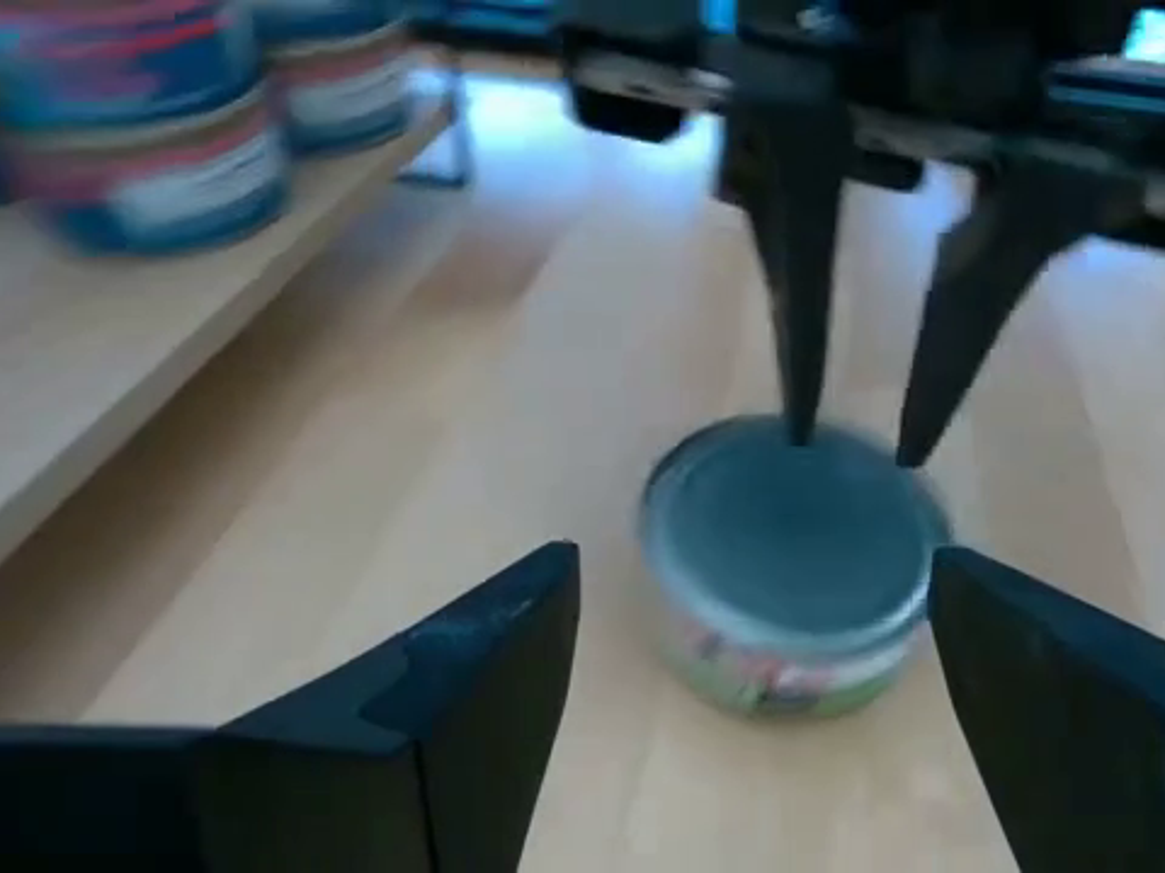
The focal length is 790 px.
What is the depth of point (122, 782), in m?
0.034
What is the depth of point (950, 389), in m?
0.187
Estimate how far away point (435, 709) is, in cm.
6.1
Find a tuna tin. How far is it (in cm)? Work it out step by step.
Location: (171, 185)
Edge pixels: (141, 128), (166, 252)
Apparent size = √((166 - 141)² + (252 - 128)²) = 126 px
True size ≈ 3.5 cm
Depth = focal length · true size / apparent size = 790 · 3.5 / 126 = 21.9 cm
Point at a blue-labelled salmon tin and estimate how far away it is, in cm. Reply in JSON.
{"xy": [83, 61], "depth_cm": 20.8}
